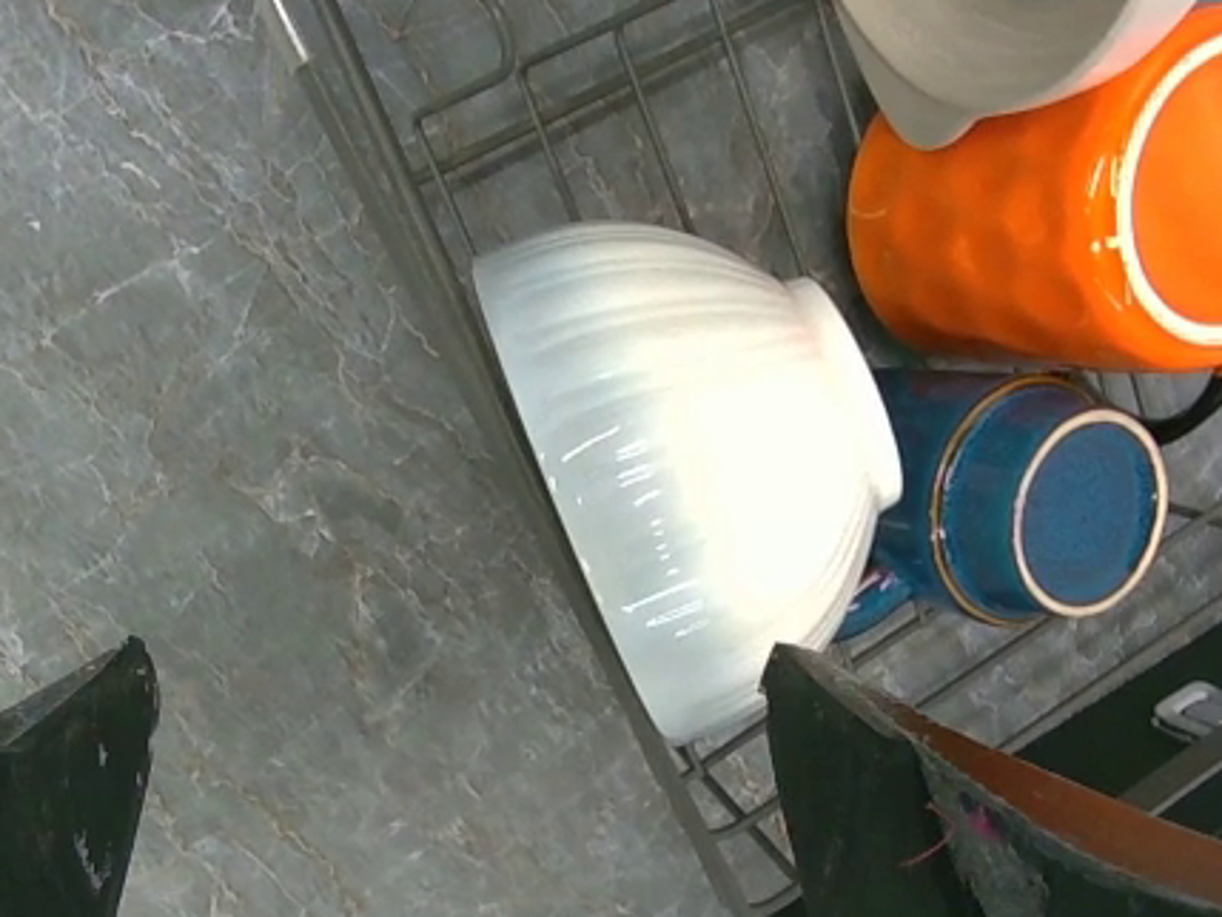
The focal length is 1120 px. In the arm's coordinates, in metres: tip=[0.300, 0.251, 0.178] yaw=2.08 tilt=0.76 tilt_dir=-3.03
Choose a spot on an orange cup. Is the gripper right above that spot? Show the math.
Orange cup: pixel (1135, 223)
Spot straight below the gripper: (257, 501)
Offset right in the picture ≈ 0.179 m
Offset up in the picture ≈ 0.068 m
Picture right, in the arm's axes = (cos(yaw), sin(yaw)) = (cos(2.08), sin(2.08)) = (-0.487, 0.873)
Picture up, in the arm's axes = (-sin(yaw), cos(yaw)) = (-0.873, -0.487)
Move = offset right × picture right + offset up × picture up = 0.179 × (-0.487, 0.873) + 0.068 × (-0.873, -0.487) = (-0.147, 0.123) m
New position = tip + move = (0.300, 0.251) + (-0.147, 0.123) = (0.153, 0.374) m
Distance to move = √((-0.147)² + 0.123²) = 0.192 m
Lined up (within 0.02 m)? 0.192 ≥ 0.02, so no
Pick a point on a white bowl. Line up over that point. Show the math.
White bowl: pixel (696, 394)
Spot straight below the gripper: (257, 501)
Offset right in the picture ≈ 0.062 m
Offset up in the picture ≈ 0.034 m
Picture right, in the arm's axes = (cos(yaw), sin(yaw)) = (cos(2.08), sin(2.08)) = (-0.487, 0.873)
Picture up, in the arm's axes = (-sin(yaw), cos(yaw)) = (-0.873, -0.487)
Move = offset right × picture right + offset up × picture up = 0.062 × (-0.487, 0.873) + 0.034 × (-0.873, -0.487) = (-0.060, 0.038) m
New position = tip + move = (0.300, 0.251) + (-0.060, 0.038) = (0.240, 0.289) m
Distance to move = √((-0.060)² + 0.038²) = 0.071 m
Lined up to begin with (within 0.02 m)? 0.071 ≥ 0.02, so no
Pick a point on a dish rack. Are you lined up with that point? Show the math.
Dish rack: pixel (494, 101)
Spot straight below the gripper: (257, 501)
Offset right in the picture ≈ 0.067 m
Offset up in the picture ≈ 0.106 m
Picture right, in the arm's axes = (cos(yaw), sin(yaw)) = (cos(2.08), sin(2.08)) = (-0.487, 0.873)
Picture up, in the arm's axes = (-sin(yaw), cos(yaw)) = (-0.873, -0.487)
Move = offset right × picture right + offset up × picture up = 0.067 × (-0.487, 0.873) + 0.106 × (-0.873, -0.487) = (-0.125, 0.007) m
New position = tip + move = (0.300, 0.251) + (-0.125, 0.007) = (0.175, 0.258) m
Distance to move = √((-0.125)² + 0.007²) = 0.125 m
Lined up (within 0.02 m)? 0.125 ≥ 0.02, so no
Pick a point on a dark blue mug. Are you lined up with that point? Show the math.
Dark blue mug: pixel (1032, 508)
Spot straight below the gripper: (257, 501)
Offset right in the picture ≈ 0.162 m
Offset up in the picture ≈ 0.003 m
Picture right, in the arm's axes = (cos(yaw), sin(yaw)) = (cos(2.08), sin(2.08)) = (-0.487, 0.873)
Picture up, in the arm's axes = (-sin(yaw), cos(yaw)) = (-0.873, -0.487)
Move = offset right × picture right + offset up × picture up = 0.162 × (-0.487, 0.873) + 0.003 × (-0.873, -0.487) = (-0.082, 0.140) m
New position = tip + move = (0.300, 0.251) + (-0.082, 0.140) = (0.218, 0.391) m
Distance to move = √((-0.082)² + 0.140²) = 0.162 m
Lined up (within 0.02 m)? 0.162 ≥ 0.02, so no
